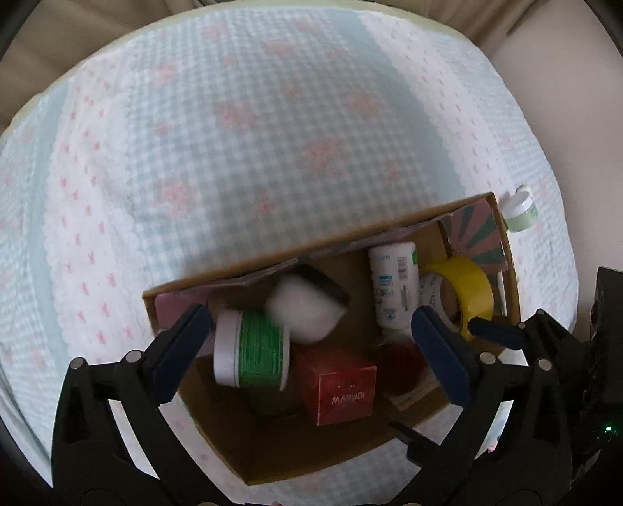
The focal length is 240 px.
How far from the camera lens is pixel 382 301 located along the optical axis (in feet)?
0.70

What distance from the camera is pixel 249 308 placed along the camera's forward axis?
0.22 metres

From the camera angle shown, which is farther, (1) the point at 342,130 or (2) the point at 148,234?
(1) the point at 342,130

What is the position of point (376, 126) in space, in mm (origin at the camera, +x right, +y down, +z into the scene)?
(84, -149, 277)

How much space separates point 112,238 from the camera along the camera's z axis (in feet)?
0.62

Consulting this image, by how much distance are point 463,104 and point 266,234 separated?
44.3 centimetres

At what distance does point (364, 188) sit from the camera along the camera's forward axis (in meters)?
0.26

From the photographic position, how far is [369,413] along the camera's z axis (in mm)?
138

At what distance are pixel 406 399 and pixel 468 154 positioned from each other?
367 mm

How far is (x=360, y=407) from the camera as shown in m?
0.14

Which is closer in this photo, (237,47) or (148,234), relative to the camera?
(148,234)

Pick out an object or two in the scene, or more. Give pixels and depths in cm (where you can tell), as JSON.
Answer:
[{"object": "open cardboard box", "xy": [233, 272]}, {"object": "green-labelled jar", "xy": [253, 350]}, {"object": "white bottle", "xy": [393, 284], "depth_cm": 21.0}, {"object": "white lid", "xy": [520, 209]}, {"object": "red carton", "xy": [338, 381], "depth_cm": 13.8}]

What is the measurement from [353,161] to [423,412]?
27.1cm

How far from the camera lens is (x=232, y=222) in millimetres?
223

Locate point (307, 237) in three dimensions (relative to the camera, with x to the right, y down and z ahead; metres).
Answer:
(-0.004, -0.005, 0.237)

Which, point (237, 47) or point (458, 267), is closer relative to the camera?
point (458, 267)

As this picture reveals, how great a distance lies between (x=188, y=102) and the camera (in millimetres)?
226

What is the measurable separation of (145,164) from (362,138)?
25.6 cm
